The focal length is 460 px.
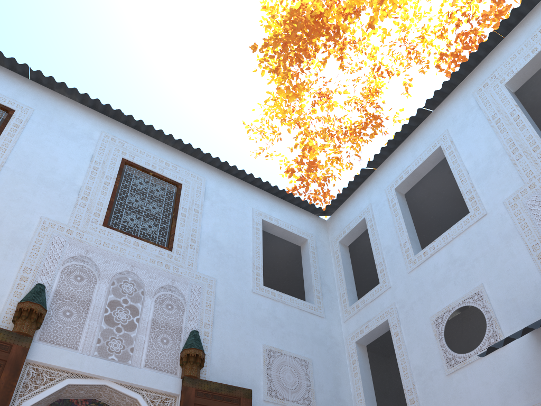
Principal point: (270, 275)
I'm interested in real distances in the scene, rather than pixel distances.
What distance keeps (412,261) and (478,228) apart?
2.32ft

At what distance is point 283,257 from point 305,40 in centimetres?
440

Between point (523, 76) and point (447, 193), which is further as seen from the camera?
point (447, 193)

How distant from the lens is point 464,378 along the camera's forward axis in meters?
3.49

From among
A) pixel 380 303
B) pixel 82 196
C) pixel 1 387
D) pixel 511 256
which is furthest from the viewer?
pixel 380 303

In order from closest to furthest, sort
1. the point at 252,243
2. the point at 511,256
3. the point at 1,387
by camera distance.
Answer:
the point at 1,387
the point at 511,256
the point at 252,243

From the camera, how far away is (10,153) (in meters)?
3.90

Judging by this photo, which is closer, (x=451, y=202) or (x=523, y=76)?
(x=523, y=76)

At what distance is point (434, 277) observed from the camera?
410 cm

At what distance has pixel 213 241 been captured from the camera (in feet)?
15.3

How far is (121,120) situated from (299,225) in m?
2.32

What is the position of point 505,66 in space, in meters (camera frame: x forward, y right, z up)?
(4.19, 2.13, 1.89)

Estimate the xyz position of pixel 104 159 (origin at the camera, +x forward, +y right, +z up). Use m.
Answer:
(4.46, -1.60, 1.12)

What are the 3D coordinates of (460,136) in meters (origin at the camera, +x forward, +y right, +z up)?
(4.41, 1.81, 1.33)

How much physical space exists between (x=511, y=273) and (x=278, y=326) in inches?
81.7

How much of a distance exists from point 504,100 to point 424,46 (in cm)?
809

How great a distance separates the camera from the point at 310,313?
4.86 m

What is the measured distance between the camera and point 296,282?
23.2 feet

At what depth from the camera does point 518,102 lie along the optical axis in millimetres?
4006

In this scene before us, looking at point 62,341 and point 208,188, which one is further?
point 208,188

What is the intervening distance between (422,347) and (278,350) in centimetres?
128

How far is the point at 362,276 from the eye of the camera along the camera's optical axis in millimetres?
7005

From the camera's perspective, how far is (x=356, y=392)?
4.46m
